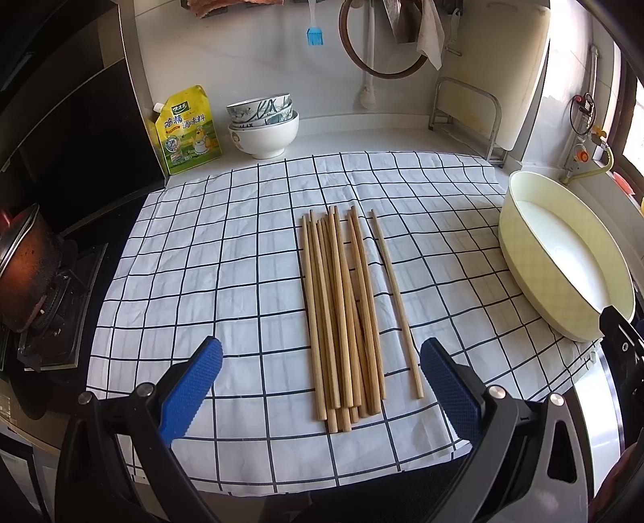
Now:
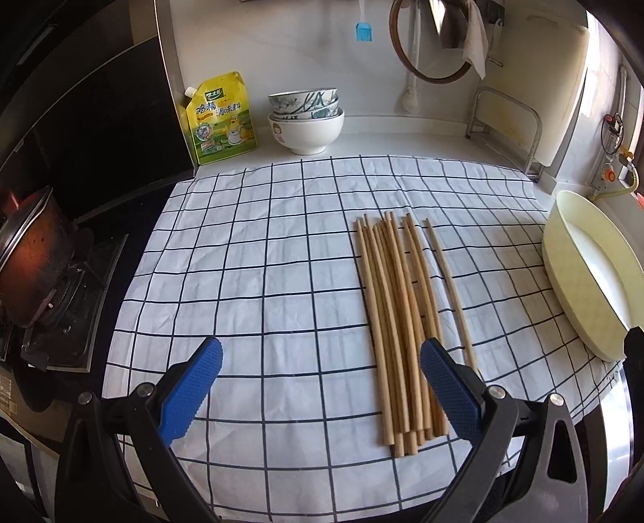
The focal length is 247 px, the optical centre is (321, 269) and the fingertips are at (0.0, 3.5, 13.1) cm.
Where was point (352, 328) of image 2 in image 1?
[291, 313]
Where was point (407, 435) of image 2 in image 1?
[340, 411]
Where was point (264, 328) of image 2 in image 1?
[216, 316]
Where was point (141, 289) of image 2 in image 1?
[118, 290]
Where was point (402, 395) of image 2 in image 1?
[332, 373]
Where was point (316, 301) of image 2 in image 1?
[260, 291]
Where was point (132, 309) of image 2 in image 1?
[111, 308]
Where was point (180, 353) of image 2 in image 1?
[149, 342]
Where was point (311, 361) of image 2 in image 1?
[253, 344]
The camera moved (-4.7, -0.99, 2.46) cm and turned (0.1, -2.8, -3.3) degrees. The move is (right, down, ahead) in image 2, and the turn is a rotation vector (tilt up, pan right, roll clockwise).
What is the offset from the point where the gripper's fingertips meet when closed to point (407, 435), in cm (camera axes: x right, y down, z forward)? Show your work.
Same point in image 1: (340, 411)
Lens distortion: too large to triangulate
Depth ≈ 14.3 cm
Right of the camera ≈ 6.4 cm
Down from the camera ≈ 12.2 cm
From the fingertips = (right, down, depth) - fingertips = (6.4, 12.2, 14.3) - (0.0, 3.5, 13.1) = (6.4, 8.7, 1.2) cm
Would closing now pinch that exact spot? no
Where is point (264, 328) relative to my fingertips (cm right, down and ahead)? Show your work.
Same point in image 1: (216, 316)
Lens distortion: too large to triangulate
Depth ≈ 21.0 cm
Right of the camera ≈ -5.0 cm
Down from the camera ≈ 5.2 cm
From the fingertips = (right, down, depth) - fingertips = (-5.0, 5.2, 21.0) - (0.0, 3.5, 13.1) = (-5.0, 1.7, 7.9) cm
Would closing now pinch that exact spot? no
